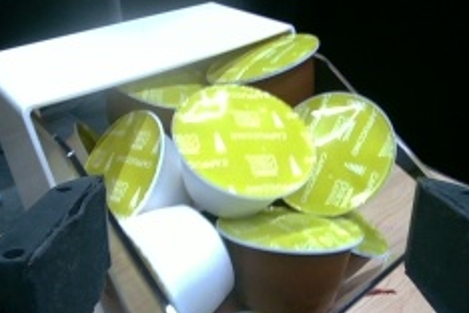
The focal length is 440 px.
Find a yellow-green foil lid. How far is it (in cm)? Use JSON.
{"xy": [347, 123], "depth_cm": 18.1}
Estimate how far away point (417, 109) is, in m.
1.342
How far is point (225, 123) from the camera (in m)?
0.157
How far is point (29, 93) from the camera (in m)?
0.159
